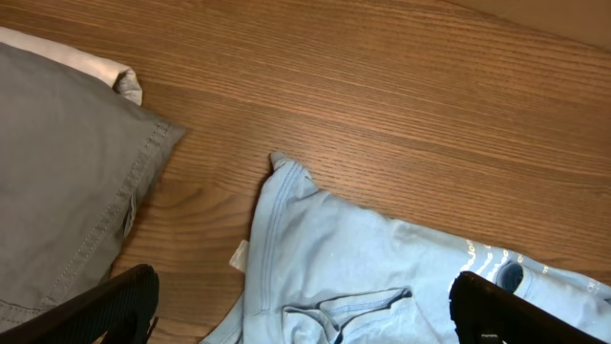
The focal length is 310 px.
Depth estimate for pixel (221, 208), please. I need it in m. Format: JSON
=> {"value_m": 0.292}
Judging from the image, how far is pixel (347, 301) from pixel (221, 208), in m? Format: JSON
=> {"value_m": 0.146}
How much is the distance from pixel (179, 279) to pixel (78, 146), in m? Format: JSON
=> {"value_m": 0.140}
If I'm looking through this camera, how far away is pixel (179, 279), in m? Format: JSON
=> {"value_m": 0.282}
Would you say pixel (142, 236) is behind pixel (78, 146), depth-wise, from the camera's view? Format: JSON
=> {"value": true}
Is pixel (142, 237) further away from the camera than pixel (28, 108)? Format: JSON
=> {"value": true}
